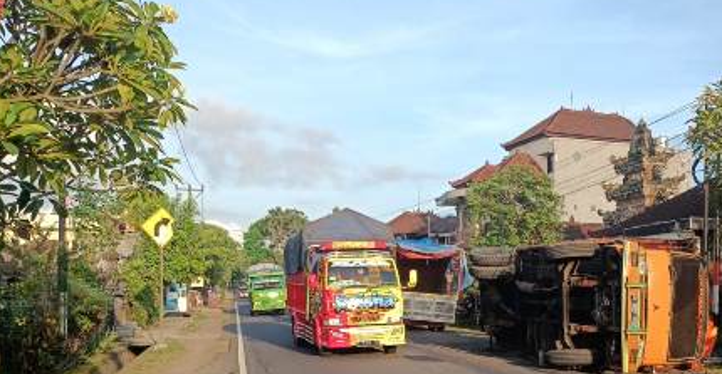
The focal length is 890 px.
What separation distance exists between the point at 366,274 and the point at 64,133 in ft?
44.5

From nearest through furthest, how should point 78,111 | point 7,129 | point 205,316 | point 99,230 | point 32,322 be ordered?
point 7,129 → point 78,111 → point 32,322 → point 99,230 → point 205,316

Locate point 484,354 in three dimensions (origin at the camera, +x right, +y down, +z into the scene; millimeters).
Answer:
(2987, 4059, 21327)

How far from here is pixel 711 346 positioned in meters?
16.3

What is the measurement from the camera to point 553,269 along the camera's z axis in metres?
18.0

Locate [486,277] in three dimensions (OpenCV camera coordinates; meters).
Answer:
(3.15, 2.28, 22.14)

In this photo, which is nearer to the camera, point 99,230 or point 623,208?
point 99,230

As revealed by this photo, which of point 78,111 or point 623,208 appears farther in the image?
point 623,208

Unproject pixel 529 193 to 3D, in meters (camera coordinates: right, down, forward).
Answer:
(8.22, 0.33, 42.75)

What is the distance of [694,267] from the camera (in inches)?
637

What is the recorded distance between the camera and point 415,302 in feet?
97.6

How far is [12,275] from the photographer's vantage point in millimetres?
16407

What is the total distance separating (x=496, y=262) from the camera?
22.4m

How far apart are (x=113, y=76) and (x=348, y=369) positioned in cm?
1100

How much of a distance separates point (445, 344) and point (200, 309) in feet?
143

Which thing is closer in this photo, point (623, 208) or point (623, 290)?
point (623, 290)

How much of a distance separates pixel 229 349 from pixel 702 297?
12.9 m

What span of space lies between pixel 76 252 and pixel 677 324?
16.7 metres

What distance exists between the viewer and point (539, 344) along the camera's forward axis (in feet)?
60.8

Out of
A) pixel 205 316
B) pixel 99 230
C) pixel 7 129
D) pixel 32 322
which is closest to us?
pixel 7 129

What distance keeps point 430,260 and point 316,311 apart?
1137 cm

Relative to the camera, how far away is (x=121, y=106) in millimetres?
7679

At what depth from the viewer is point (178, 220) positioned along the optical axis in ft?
144
